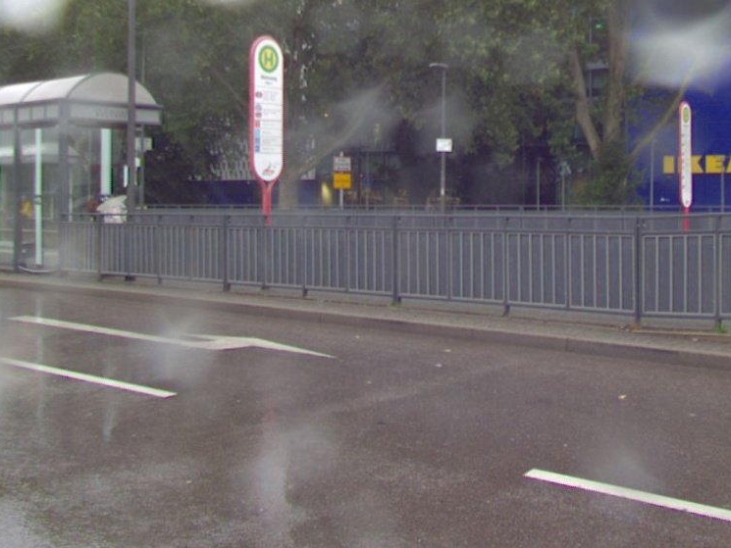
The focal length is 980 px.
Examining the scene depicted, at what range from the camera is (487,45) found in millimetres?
30624

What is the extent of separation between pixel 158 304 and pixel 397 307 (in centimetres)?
340

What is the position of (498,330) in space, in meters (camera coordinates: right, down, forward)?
(1.22, 0.50, 8.95)

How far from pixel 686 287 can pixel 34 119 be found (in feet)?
36.2

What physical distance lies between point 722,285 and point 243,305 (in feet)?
18.0

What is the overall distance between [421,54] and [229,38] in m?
8.47

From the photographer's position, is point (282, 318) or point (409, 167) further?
point (409, 167)

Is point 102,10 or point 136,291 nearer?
point 136,291

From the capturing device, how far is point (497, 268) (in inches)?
379

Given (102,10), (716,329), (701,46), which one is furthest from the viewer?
(102,10)

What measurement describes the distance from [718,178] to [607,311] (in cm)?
5327

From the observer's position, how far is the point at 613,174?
35190 millimetres

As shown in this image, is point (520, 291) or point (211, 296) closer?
point (520, 291)

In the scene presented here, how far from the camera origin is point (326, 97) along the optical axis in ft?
141

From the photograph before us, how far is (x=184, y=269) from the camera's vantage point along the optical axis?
511 inches

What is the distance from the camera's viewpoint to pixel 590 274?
8836 millimetres

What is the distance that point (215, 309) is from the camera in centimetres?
1155

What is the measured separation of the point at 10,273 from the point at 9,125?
2347 mm

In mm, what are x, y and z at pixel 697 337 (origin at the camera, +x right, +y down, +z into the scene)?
(2735, 508, 8049)

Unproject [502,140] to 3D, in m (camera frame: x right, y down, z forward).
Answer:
(7.05, -6.60, 49.31)

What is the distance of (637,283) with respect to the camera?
857cm

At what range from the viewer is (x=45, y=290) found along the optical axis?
14.0 metres

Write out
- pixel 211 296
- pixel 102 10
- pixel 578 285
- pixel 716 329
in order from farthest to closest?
pixel 102 10 > pixel 211 296 > pixel 578 285 > pixel 716 329
